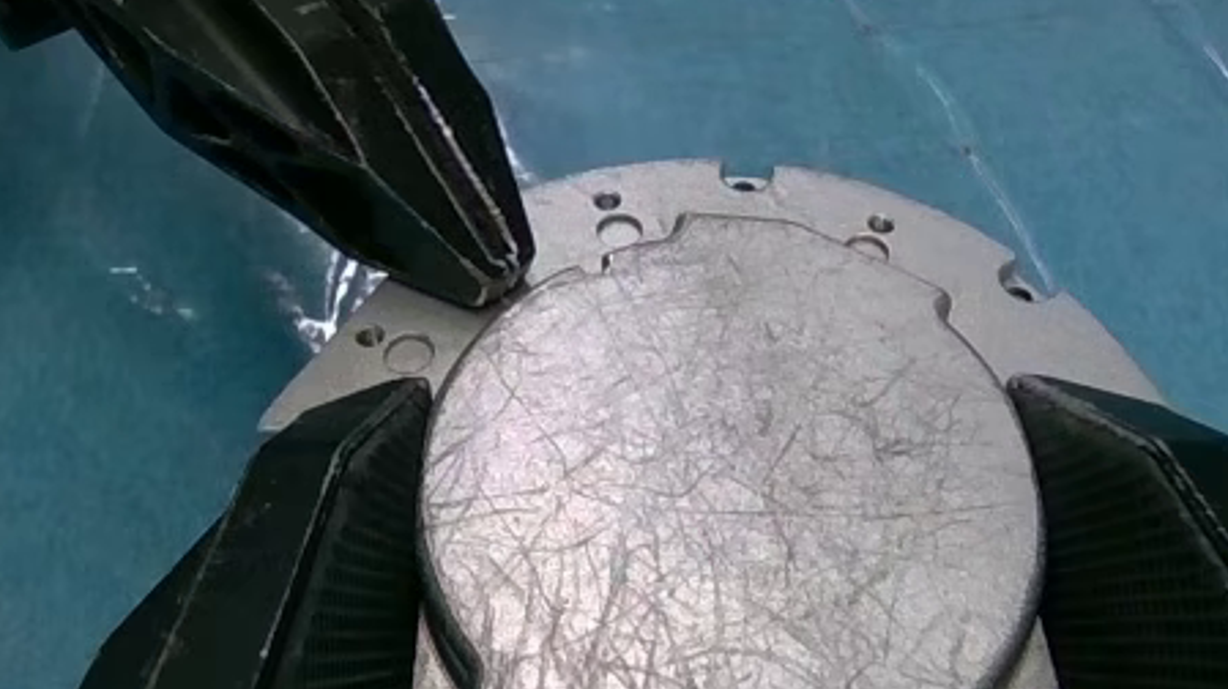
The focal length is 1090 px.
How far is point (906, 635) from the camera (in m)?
0.081
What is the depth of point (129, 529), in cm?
13.1
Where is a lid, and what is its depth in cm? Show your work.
Position in the image: (737, 529)
Edges: (446, 660), (1009, 397)
Size in pixels = √((1009 − 446)² + (660 − 397)²) = 621 px
Actual size ≈ 5.4 cm
Depth = focal length × actual size / size in pixels = 1090 × 5.4 / 621 = 9.5 cm
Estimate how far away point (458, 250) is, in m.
0.100
